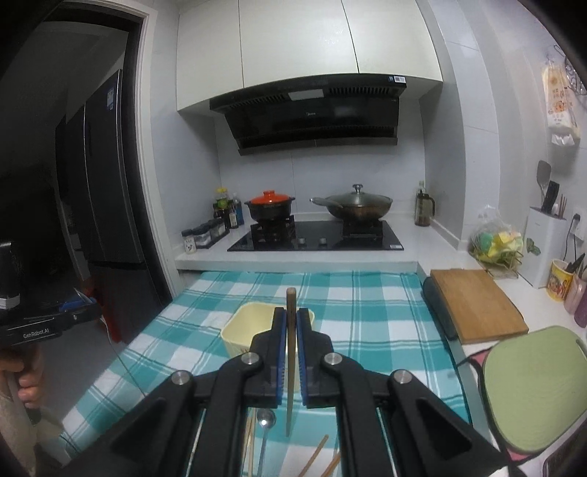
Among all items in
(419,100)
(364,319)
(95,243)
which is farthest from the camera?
(95,243)

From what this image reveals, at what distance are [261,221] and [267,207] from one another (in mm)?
89

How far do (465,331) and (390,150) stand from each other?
3.451 ft

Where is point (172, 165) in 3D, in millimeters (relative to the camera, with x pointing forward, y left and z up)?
(905, 552, 417)

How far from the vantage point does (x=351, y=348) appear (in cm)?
47.1

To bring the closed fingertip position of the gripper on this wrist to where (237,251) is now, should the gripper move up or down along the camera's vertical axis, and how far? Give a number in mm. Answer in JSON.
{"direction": "up", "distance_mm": 45}

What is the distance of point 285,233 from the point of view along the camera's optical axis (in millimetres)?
1056

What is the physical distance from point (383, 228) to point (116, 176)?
1338 mm

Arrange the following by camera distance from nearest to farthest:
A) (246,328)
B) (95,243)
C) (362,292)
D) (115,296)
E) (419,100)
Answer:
(246,328)
(362,292)
(419,100)
(95,243)
(115,296)

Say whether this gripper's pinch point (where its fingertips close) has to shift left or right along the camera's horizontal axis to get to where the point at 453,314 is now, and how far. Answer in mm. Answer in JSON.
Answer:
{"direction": "right", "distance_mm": 372}

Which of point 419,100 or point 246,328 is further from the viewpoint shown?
point 419,100

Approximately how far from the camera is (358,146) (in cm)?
110.7

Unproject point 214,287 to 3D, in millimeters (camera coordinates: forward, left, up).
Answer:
(799, 278, -126)

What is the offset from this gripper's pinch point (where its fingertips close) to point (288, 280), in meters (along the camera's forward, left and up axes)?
(0.662, 0.004, -0.058)

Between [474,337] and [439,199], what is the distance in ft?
2.67

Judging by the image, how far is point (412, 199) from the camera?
1144 mm

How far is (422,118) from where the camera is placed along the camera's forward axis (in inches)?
36.63

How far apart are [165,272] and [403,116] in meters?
1.47

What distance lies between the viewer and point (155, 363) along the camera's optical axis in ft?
1.48

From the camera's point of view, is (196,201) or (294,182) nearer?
(196,201)

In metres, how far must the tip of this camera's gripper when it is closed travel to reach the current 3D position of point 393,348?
0.44

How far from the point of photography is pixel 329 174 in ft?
3.97

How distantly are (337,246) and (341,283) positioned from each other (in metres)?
0.21

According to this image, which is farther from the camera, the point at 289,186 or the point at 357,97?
the point at 289,186

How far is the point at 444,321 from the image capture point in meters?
0.43

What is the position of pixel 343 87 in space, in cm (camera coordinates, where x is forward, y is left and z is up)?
(73.7, -22.3, 69.5)

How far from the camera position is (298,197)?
51.39 inches
